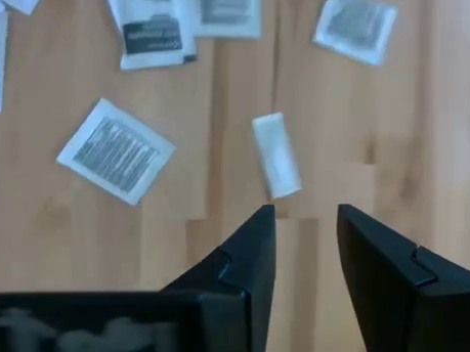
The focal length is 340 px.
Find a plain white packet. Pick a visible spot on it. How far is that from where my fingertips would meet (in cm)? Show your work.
Where the fingertips would meet: pixel (314, 222), depth ~ 10.9 cm
Plain white packet: pixel (147, 5), depth ~ 21.9 cm
Forward = object depth - fingertip depth = 21.9 - 10.9 = 11.0 cm
Right of the fingertips ~ -9.9 cm
Down from the fingertips ~ -12.4 cm
Distance = sqrt(forward**2 + right**2 + down**2) = sqrt(11.0**2 + (-9.9)**2 + (-12.4)**2) = 19.3 cm
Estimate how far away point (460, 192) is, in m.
0.289
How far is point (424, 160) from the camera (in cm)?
27.9
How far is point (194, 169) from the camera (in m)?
0.234
